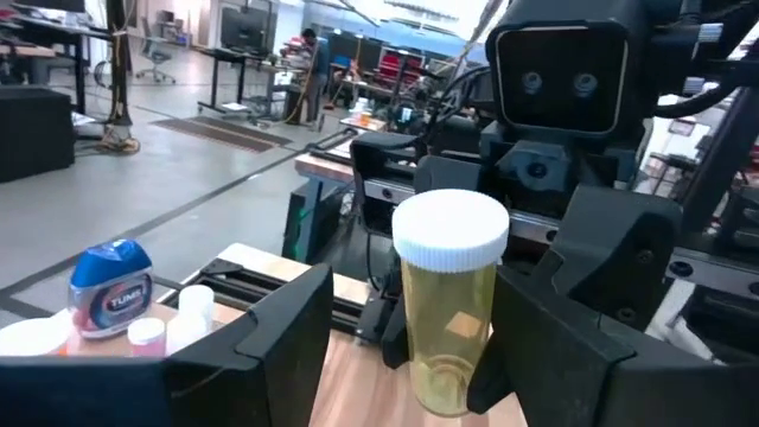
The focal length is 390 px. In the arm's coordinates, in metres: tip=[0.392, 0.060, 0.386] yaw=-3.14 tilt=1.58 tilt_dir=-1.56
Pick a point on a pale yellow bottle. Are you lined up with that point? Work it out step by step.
Pale yellow bottle: pixel (448, 221)
Where the gripper would land if it went straight down: (417, 283)
Gap right in the picture ≈ 0.003 m
Gap up in the picture ≈ -0.001 m
Picture right, in the arm's axes = (cos(yaw), sin(yaw)) = (cos(-3.14), sin(-3.14)) = (-1.000, -0.002)
Picture up, in the arm's axes = (-sin(yaw), cos(yaw)) = (0.002, -1.000)
Move = gap right × picture right + gap up × picture up = 0.003 × (-1.000, -0.002) + (-0.001) × (0.002, -1.000) = (-0.003, 0.001) m
Target = tip + move = (0.392, 0.060) + (-0.003, 0.001) = (0.389, 0.061) m
Length of the move = √((-0.003)² + 0.001²) = 0.003 m
Lined up (within 0.02 m)? 0.003 < 0.02, so yes
